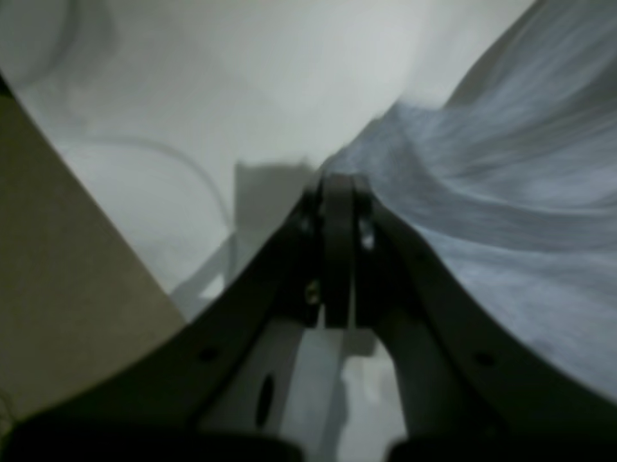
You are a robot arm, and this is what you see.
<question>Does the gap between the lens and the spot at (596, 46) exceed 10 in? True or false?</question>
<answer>false</answer>
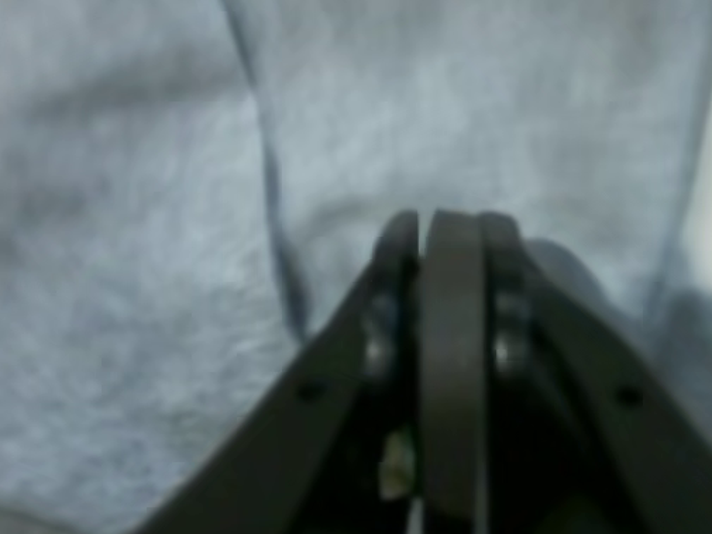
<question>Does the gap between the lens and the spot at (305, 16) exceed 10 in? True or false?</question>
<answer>false</answer>
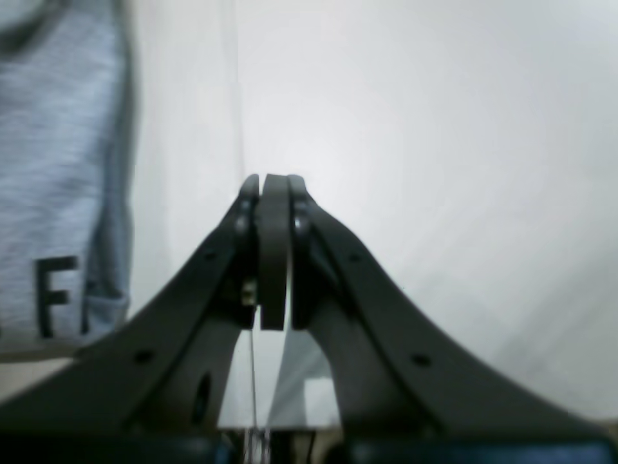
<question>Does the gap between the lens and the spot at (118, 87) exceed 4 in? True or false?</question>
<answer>true</answer>
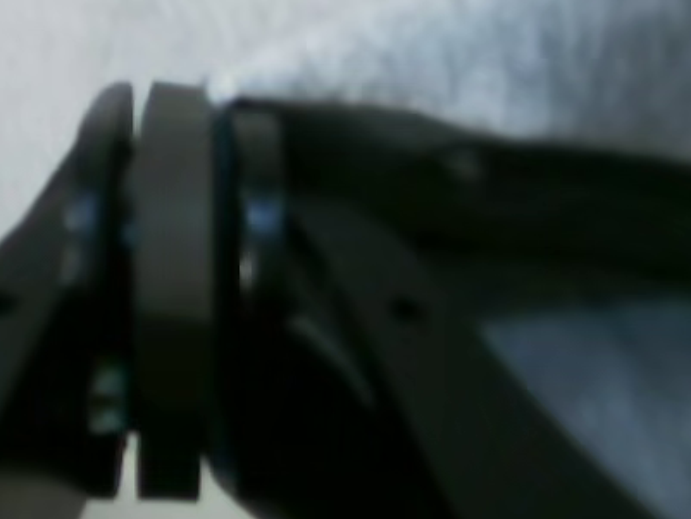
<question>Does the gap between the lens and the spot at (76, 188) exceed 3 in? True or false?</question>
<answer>true</answer>
